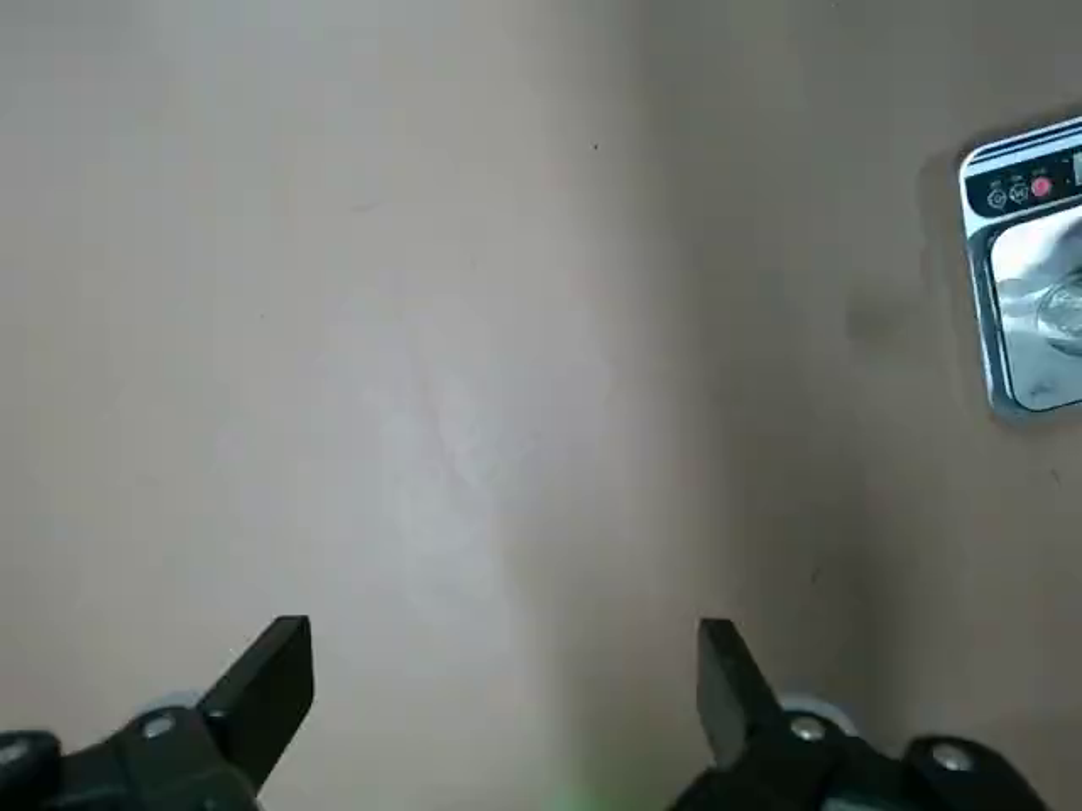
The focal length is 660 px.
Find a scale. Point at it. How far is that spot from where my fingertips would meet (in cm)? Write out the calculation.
Where the fingertips would meet: at (509, 627), depth ≈ 15.6 cm
Scale: at (1020, 181), depth ≈ 46.0 cm
Forward = object depth − fingertip depth = 46.0 − 15.6 = 30.4 cm
Right of the fingertips ≈ 34.5 cm
Down from the fingertips ≈ -21.6 cm
Straight-line distance = √(forward² + right² + down²) = √(30.4² + 34.5² + (-21.6)²) = 50.8 cm
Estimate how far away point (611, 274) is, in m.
0.512
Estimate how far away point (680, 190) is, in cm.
49.4
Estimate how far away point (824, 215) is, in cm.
49.1
